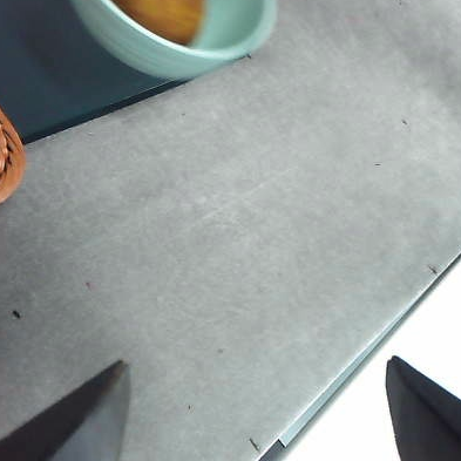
For this frame, decide whether the end effector is aligned with the bowl at [170, 24] to within 0.05 m. Reply YES or NO.
Answer:
NO
How far forward must the end effector still travel before its fingertips draw even with the bowl at [170, 24], in m?
Answer:
0.324 m
